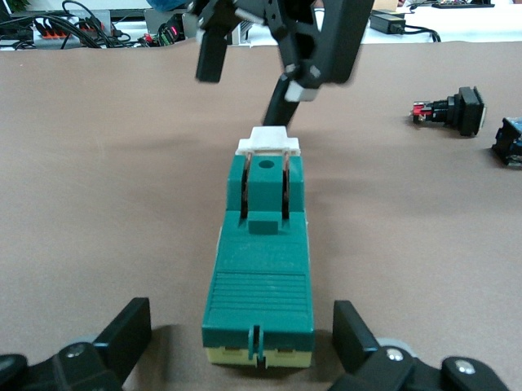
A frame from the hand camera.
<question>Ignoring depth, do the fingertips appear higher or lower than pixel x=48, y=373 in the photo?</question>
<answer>higher</answer>
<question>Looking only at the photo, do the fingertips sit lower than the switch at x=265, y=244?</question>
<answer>yes</answer>
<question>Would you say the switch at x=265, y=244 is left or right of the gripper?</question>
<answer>right</answer>
